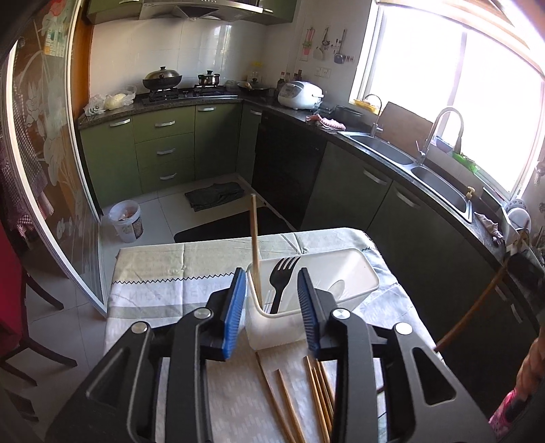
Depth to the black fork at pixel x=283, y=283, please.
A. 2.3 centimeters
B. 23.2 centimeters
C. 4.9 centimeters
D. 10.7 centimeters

B

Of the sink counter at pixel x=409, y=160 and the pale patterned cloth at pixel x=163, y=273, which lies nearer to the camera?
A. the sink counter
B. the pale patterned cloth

B

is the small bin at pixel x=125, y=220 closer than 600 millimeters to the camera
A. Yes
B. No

B

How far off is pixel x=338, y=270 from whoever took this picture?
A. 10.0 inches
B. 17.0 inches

A

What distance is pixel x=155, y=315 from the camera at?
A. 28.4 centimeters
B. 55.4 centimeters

A

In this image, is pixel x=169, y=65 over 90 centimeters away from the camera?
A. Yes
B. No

A

